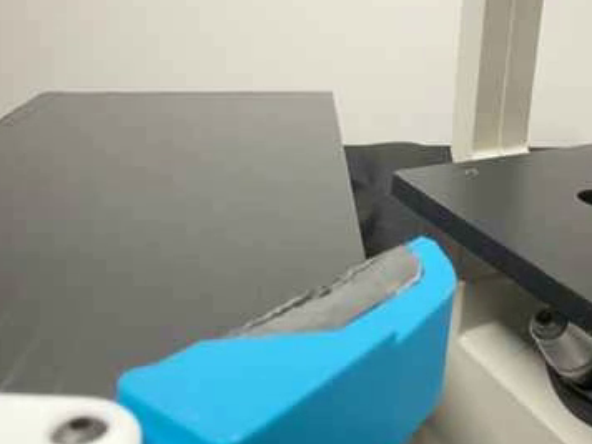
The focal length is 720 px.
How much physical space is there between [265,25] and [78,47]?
253mm

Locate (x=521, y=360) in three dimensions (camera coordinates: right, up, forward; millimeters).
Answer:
(111, -68, 358)

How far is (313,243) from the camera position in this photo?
0.340m

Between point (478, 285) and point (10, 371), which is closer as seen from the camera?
point (10, 371)

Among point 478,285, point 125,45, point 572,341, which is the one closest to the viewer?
point 572,341

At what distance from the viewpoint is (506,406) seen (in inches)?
13.72

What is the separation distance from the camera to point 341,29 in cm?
98.1

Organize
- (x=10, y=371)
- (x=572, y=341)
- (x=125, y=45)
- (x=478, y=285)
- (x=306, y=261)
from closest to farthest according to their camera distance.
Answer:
(x=10, y=371)
(x=572, y=341)
(x=306, y=261)
(x=478, y=285)
(x=125, y=45)

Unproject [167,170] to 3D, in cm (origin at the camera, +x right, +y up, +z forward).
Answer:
(-7.7, 3.1, 43.8)

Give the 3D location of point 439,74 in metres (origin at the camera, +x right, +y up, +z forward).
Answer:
(0.206, 0.212, 1.010)

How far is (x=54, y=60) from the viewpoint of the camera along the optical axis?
100.2cm

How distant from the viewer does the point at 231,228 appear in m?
0.357

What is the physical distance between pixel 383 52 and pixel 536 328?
0.756 m

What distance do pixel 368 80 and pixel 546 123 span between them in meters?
0.271

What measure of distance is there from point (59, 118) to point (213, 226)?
249mm

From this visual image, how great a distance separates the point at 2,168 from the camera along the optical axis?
44.5 cm

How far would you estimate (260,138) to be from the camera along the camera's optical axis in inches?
19.61

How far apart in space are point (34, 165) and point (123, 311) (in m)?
0.200

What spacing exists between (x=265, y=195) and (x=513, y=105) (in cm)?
15.1

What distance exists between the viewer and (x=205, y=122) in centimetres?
53.9

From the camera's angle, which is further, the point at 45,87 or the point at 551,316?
the point at 45,87

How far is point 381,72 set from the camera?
1008mm
